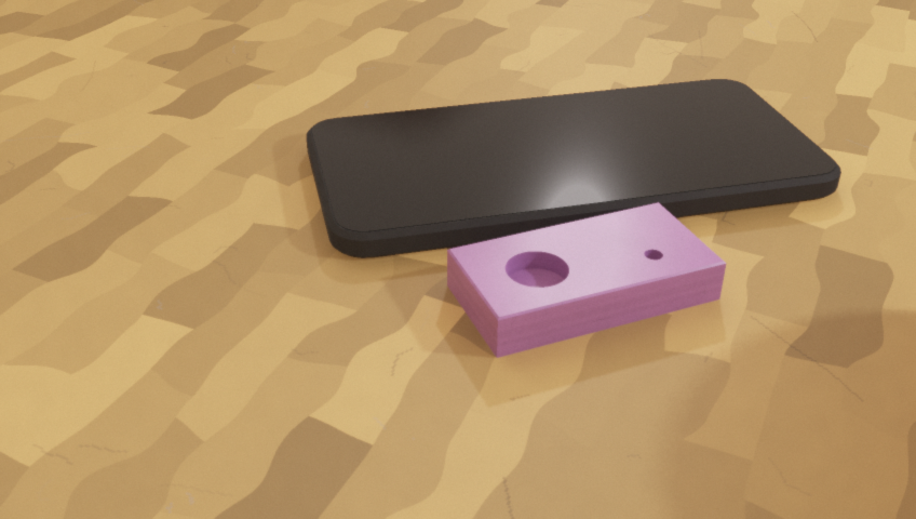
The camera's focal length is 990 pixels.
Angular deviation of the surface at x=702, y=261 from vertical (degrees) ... 88
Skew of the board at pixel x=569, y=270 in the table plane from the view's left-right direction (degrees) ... 22
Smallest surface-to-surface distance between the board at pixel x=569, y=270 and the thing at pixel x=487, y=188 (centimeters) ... 0.7
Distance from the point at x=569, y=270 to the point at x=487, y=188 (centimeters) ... 4.9
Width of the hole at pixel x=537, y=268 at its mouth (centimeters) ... 1.6
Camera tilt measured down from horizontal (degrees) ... 34
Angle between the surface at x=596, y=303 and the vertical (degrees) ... 0
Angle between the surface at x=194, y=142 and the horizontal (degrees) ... 0
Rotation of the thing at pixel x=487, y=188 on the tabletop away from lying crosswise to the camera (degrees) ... 14
